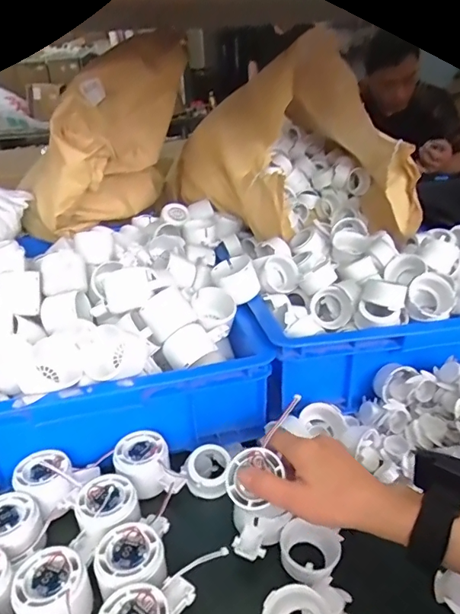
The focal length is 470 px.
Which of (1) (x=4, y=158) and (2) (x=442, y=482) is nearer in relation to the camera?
(2) (x=442, y=482)

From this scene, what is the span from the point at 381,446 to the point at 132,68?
74.9 cm

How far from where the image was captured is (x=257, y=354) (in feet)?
1.772

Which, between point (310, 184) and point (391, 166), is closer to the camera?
point (391, 166)

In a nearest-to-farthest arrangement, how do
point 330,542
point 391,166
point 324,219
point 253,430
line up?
point 330,542 < point 253,430 < point 391,166 < point 324,219

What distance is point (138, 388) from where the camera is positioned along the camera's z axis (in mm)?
500

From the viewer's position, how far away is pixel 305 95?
908 mm

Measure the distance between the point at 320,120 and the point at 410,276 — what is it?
44.4 cm

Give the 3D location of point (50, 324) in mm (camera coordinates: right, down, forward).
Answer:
(-225, 22, 595)

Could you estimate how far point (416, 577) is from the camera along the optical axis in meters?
0.414

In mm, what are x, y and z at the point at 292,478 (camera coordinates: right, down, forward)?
(53, 147, 406)

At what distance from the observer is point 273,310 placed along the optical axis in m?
0.601

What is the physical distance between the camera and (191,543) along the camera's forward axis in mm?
458

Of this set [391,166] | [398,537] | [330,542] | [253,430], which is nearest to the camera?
[398,537]

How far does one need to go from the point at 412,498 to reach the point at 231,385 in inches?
9.06

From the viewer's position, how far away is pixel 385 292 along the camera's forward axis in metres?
0.565

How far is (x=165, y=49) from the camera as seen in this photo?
2.808ft

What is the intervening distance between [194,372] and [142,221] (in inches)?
17.66

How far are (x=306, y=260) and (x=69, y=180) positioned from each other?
1.341 ft

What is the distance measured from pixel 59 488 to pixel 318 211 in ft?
2.188

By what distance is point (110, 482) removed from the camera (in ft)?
1.565

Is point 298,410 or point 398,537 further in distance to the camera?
point 298,410

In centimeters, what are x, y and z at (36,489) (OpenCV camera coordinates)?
(-19.6, 18.4, 47.8)
